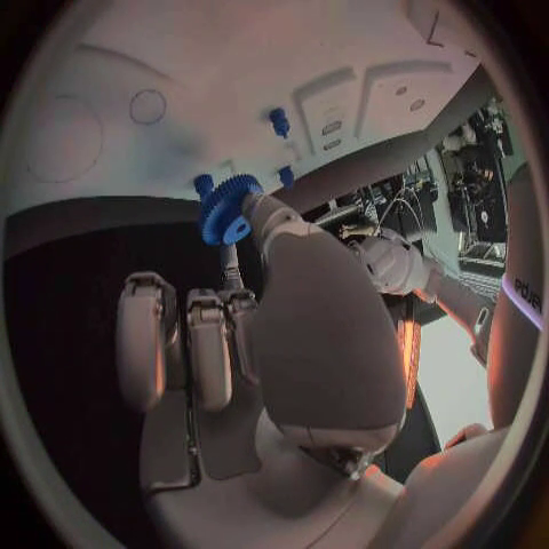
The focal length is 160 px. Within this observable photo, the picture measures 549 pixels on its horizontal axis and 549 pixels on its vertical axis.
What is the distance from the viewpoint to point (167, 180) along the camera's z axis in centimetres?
12.9

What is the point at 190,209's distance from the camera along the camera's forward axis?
0.762ft

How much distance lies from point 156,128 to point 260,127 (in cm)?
9.0

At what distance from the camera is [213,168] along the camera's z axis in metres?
0.15

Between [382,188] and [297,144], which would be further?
[382,188]

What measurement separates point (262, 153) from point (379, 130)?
6.79 inches

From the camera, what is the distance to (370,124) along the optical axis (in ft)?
0.45

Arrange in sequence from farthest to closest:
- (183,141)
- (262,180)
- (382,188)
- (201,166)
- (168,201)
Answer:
(382,188)
(262,180)
(168,201)
(201,166)
(183,141)

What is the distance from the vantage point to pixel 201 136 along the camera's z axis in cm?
10.3

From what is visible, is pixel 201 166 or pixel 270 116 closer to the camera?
pixel 270 116

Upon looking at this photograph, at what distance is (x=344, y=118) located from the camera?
4.88 inches

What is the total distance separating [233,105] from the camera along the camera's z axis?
8.8 centimetres

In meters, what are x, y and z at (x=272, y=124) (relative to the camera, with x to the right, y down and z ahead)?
(0.002, -0.115, 0.121)

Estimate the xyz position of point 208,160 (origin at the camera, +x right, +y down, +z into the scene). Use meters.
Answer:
(-0.064, -0.095, 0.136)

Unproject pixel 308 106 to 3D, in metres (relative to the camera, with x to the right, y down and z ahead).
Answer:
(0.033, -0.118, 0.103)

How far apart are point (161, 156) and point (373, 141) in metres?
0.29

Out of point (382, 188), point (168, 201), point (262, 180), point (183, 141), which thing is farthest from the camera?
point (382, 188)

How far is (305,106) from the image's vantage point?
103mm

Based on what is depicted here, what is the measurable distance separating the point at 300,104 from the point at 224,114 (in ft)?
0.21

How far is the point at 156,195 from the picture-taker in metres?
0.14

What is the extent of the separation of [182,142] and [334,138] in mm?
175

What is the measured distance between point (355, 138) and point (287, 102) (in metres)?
0.13
